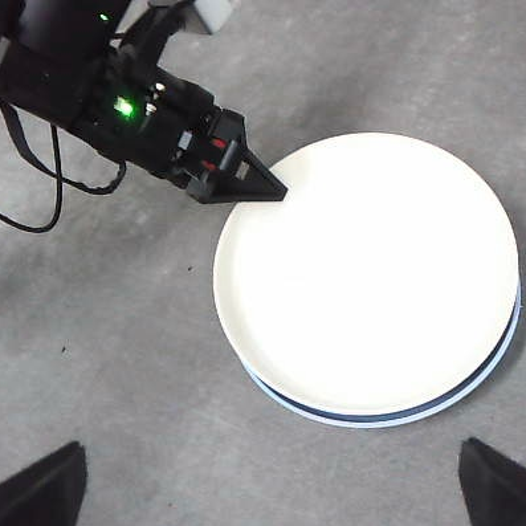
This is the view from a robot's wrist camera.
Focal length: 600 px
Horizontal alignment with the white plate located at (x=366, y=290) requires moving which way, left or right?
Right
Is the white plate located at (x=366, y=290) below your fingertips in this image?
No
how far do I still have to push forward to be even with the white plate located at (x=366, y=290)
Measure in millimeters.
Around 294 mm
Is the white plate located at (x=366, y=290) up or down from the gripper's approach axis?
Down
